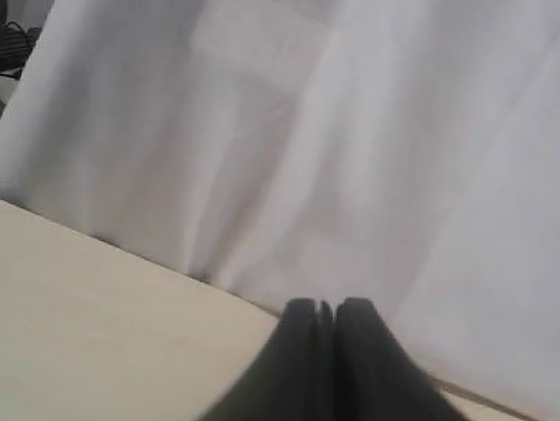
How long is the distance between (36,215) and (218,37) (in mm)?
261

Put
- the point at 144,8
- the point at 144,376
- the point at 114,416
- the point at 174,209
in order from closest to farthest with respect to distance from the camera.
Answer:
the point at 114,416, the point at 144,376, the point at 144,8, the point at 174,209

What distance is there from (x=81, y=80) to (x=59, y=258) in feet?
0.57

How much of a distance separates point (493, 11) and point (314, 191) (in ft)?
0.81

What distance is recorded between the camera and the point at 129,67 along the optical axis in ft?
2.21

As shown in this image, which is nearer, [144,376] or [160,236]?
[144,376]

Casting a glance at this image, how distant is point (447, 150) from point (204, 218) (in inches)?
10.25

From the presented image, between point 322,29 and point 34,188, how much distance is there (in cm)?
33.1

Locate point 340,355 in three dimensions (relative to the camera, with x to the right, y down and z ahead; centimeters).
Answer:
(0.9, 2.0, 9.5)

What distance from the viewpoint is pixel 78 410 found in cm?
47.8

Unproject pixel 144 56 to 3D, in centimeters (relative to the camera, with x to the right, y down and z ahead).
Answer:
(-13.1, -15.0, 67.0)

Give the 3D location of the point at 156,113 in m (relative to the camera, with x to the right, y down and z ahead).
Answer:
(-0.122, -0.097, 0.685)

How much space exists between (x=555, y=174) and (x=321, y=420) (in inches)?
25.97

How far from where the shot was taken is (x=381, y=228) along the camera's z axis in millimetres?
691

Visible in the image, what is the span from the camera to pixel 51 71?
0.68 m

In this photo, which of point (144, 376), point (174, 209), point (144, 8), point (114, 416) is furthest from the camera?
point (174, 209)

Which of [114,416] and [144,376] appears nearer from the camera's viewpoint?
[114,416]

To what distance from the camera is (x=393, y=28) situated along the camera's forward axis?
64.2cm

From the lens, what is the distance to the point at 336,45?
0.65m

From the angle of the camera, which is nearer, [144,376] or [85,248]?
[144,376]

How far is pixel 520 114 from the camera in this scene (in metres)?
0.66

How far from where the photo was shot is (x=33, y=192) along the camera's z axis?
0.71 m

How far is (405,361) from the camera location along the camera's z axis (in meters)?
0.09
